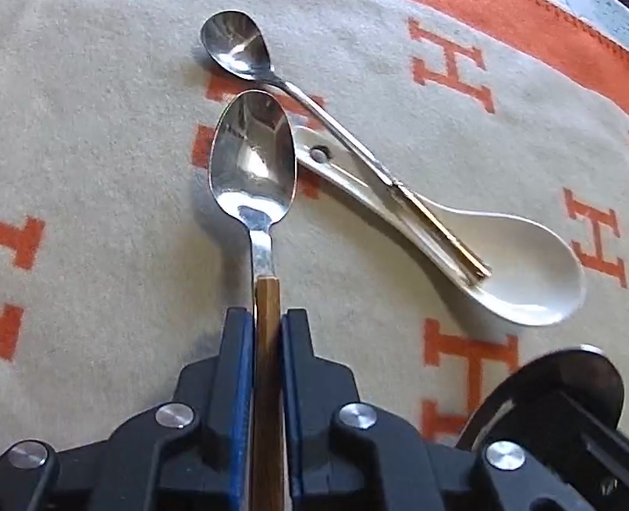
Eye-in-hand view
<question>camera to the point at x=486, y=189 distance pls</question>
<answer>0.193 m</answer>
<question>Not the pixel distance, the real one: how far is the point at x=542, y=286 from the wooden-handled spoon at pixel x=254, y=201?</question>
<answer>0.107 m</answer>
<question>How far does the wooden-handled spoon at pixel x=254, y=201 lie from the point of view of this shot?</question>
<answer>0.144 m</answer>
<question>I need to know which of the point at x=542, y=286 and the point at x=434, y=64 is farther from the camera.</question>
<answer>the point at x=434, y=64</answer>
